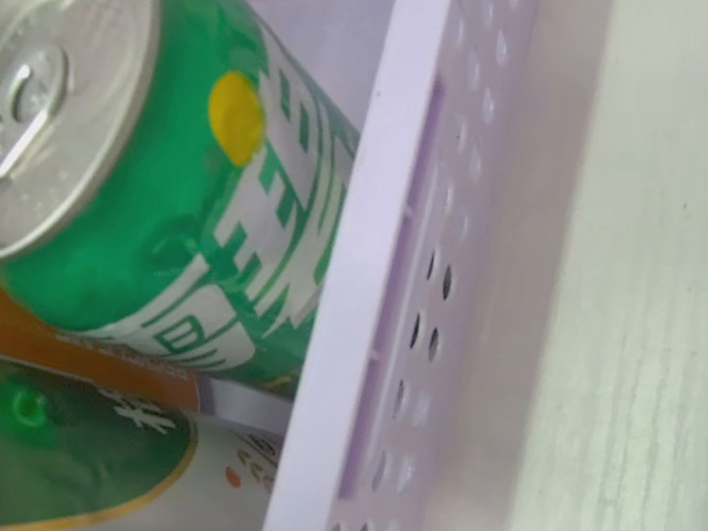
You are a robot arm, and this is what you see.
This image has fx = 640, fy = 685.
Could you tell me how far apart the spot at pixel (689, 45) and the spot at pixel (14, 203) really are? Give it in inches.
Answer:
About 6.6 in.
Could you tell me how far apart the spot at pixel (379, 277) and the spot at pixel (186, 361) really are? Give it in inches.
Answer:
About 1.5 in.
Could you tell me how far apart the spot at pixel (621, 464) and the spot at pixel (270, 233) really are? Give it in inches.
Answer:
About 4.0 in.
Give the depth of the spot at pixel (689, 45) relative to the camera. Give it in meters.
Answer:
About 0.181 m.
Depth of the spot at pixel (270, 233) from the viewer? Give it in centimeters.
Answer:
About 10.4 cm.
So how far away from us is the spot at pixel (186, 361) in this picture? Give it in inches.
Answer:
About 4.5 in.
